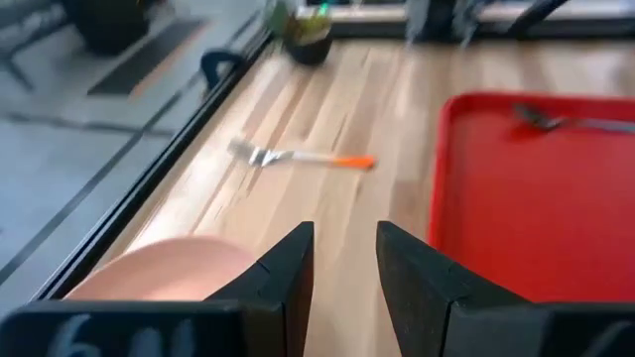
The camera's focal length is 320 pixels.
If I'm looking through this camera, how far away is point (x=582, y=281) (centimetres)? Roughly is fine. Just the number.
30
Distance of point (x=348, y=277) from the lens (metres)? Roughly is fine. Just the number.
0.33
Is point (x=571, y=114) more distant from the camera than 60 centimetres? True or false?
False
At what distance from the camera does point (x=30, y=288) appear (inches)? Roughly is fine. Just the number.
56
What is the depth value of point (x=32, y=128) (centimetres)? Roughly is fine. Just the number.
246
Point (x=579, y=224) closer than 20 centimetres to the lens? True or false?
False
